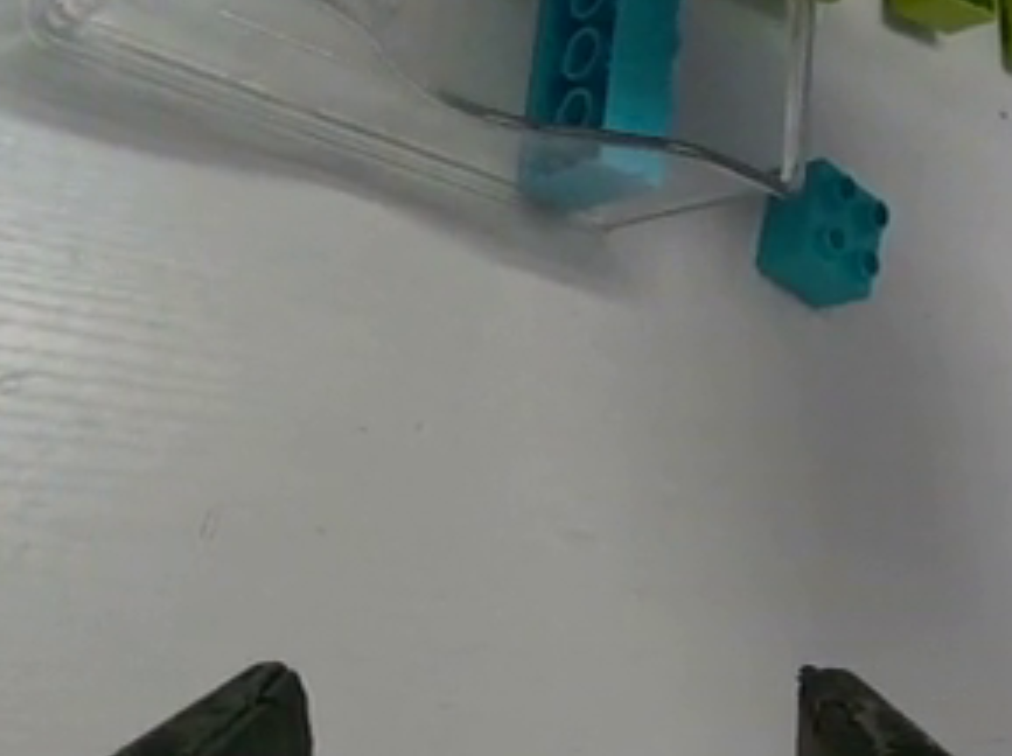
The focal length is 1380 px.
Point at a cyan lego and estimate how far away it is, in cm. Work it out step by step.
Position in the image: (821, 232)
Edge pixels: (789, 291), (859, 187)
Span in the image = sqrt((859 - 789)^2 + (291 - 187)^2) = 125 px
Real span ≈ 3.6 cm
Depth = focal length * real span / span in the image = 1380 * 3.6 / 125 = 39.7 cm
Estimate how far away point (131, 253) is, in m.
0.282
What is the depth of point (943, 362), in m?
0.465
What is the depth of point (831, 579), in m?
0.424
